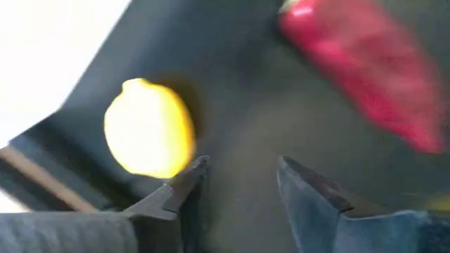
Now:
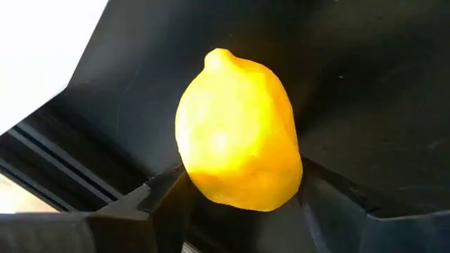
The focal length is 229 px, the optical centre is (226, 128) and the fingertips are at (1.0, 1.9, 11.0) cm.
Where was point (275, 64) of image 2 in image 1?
[189, 97]
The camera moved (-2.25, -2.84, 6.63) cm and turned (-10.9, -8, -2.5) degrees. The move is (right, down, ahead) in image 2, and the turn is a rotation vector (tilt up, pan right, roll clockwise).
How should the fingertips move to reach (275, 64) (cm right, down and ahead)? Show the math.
In image 1: (189, 97)
Lens distortion: small
Without the rotation = (189, 97) rotated by (10.9, 8, 2.5) degrees = (223, 51)
Disparity in x = 223 - 275 = -52 px
Pixels from centre = 223 - 226 = -3 px
Depth = (focal length * move right - pixels from centre * move ahead) / disparity = (229 * (-2.25) - (-3) * 6.63) / (-52) = (-515.25 - (-19.89)) / (-52) = -495.36 / (-52) = 9.5 cm
Right of the camera = (x - centre x) * depth / focal length = (275 - 226) * 9.5 / 229 = 2.0 cm
Down from the camera = (y - centre y) * depth / focal length = (64 - 128) * 9.5 / 229 = -2.7 cm
Offset = (right, down, depth) - fingertips = (2.0, -2.7, 9.5) - (1.0, 1.9, 11.0) = (1.0, -4.6, -1.5) cm
Is that point where the fingertips would close? no
